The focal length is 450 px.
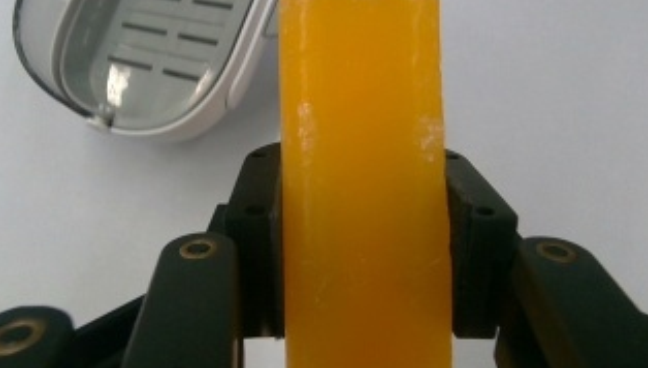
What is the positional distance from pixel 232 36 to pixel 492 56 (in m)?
0.127

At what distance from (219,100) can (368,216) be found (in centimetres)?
10.8

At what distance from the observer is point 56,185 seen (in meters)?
0.218

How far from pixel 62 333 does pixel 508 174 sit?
0.198 metres

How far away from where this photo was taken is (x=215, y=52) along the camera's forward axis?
0.176 metres

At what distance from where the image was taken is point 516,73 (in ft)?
0.720

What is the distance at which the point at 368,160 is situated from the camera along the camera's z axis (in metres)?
0.089

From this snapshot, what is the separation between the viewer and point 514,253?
3.15 inches

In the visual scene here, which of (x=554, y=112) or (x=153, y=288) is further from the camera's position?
(x=554, y=112)

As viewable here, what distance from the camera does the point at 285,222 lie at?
0.089 metres

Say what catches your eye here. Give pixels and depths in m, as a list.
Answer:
- dish (153, 38): 0.189 m
- soap (364, 201): 0.088 m

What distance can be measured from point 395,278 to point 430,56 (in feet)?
0.148

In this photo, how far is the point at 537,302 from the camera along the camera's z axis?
2.66 inches

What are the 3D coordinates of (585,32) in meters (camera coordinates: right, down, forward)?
(0.129, -0.075, 0.222)

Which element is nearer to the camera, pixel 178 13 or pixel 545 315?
pixel 545 315

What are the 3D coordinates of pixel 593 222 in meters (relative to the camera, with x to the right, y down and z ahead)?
(0.127, 0.018, 0.210)

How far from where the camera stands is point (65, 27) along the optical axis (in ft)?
0.615

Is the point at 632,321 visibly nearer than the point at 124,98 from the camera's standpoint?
Yes
